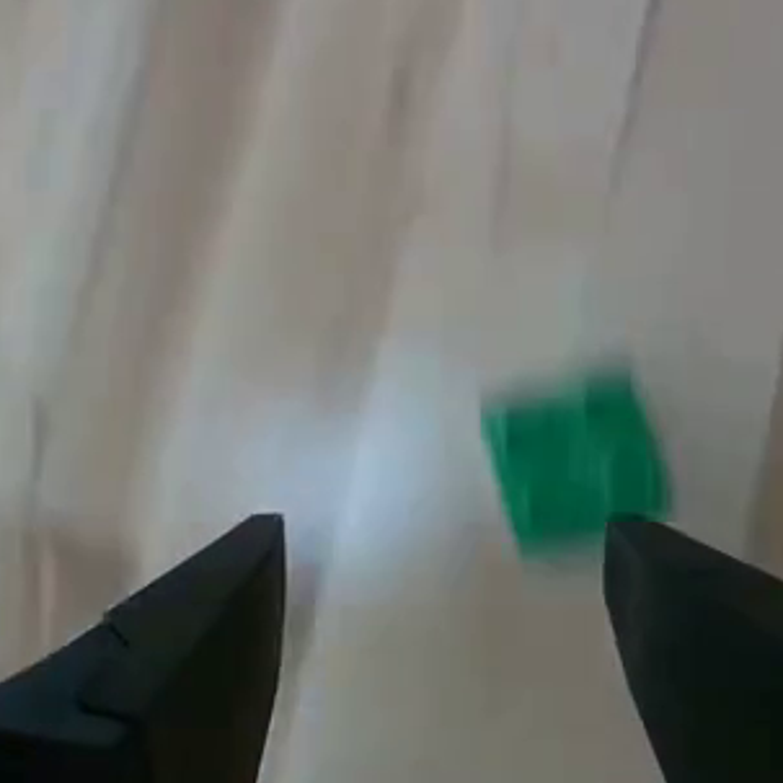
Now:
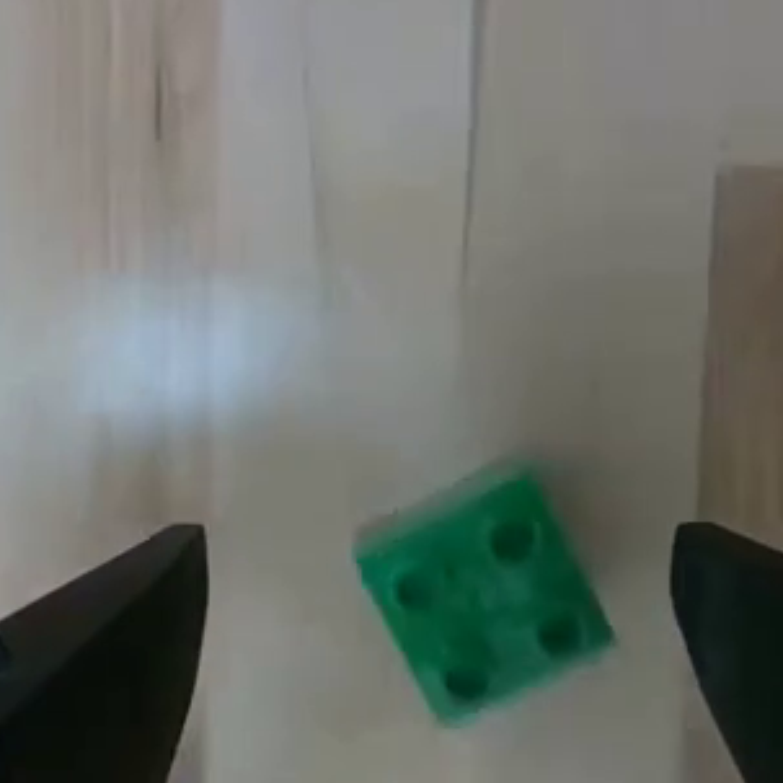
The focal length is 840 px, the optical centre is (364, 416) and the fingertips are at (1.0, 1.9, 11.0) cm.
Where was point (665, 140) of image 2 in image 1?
[774, 158]
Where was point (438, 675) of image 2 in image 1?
[526, 502]
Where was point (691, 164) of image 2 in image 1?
out of view
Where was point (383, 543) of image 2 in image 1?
[504, 409]
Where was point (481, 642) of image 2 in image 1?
[564, 479]
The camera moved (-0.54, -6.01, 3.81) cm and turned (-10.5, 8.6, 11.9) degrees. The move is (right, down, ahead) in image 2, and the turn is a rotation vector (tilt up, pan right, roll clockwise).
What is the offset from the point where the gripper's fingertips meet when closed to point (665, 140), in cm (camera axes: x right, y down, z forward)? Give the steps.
Same point in image 1: (774, 158)
Lens distortion: small
With the camera's turn undone = (774, 158) rotated by (10.5, -8.6, -11.9) degrees = (577, -72)
Parallax in y = -72 − 140 = -212 px
Pixels from centre = -72 − 416 = -488 px
Depth = (focal length × move down − pixels from centre × move ahead) ÷ parallax = (840 × (-6.01) − (-488) × 3.81) ÷ (-212) = (-5048.4 − (-1859.28)) ÷ (-212) = -3189.12 ÷ (-212) = 15.0 cm
Right of the camera = (x − centre x) × depth ÷ focal length = (665 − 364) × 15.0 ÷ 840 = 5.4 cm
Down from the camera = (y − centre y) × depth ÷ focal length = (140 − 416) × 15.0 ÷ 840 = -4.9 cm
From the fingertips = (right, down, depth) − fingertips = (5.4, -4.9, 15.0) − (1.0, 1.9, 11.0) = (4.4, -6.8, 4.0) cm
Between the fingers? no
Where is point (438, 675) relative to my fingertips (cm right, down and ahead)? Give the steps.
Same point in image 1: (526, 502)
Lens distortion: small
With the camera's turn undone = (526, 502) rotated by (10.5, -8.6, -11.9) degrees = (397, 327)
Parallax in y = 327 − 675 = -348 px
Pixels from centre = 327 − 416 = -89 px
Depth = (focal length × move down − pixels from centre × move ahead) ÷ parallax = (840 × (-6.01) − (-89) × 3.81) ÷ (-348) = (-5048.4 − (-339.09)) ÷ (-348) = -4709.31 ÷ (-348) = 13.5 cm
Right of the camera = (x − centre x) × depth ÷ focal length = (438 − 364) × 13.5 ÷ 840 = 1.2 cm
Down from the camera = (y − centre y) × depth ÷ focal length = (675 − 416) × 13.5 ÷ 840 = 4.2 cm
From the fingertips = (right, down, depth) − fingertips = (1.2, 4.2, 13.5) − (1.0, 1.9, 11.0) = (0.2, 2.3, 2.5) cm
Between the fingers? no
